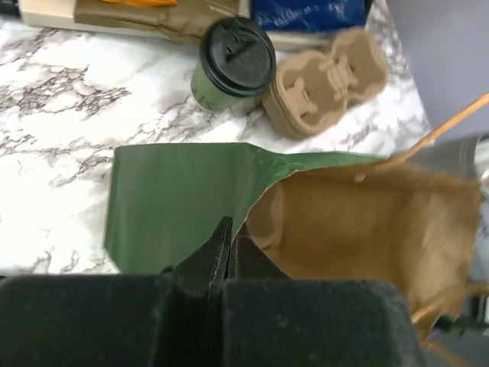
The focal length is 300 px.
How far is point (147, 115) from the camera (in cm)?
38.9
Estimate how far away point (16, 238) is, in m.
0.320
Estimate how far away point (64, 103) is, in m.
0.351
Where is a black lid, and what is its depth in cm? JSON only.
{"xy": [237, 49], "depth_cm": 32.2}
